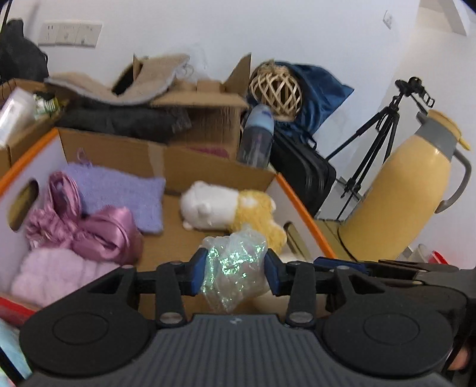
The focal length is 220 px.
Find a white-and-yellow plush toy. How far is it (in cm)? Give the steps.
Position in the image: (207, 206)
Endpoints: (181, 198), (278, 225)
Size in pixels = sqrt((278 - 181)^2 + (225 - 198)^2) = 101 px
Real size: about 11.6 cm
Distance from the camera = focal length * real size / size in pixels = 220 * 11.6 / 101 = 25.3 cm
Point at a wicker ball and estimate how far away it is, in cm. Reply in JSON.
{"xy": [273, 86], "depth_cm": 66.2}
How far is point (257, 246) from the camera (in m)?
0.14
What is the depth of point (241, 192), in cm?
27.7
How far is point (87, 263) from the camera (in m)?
0.13
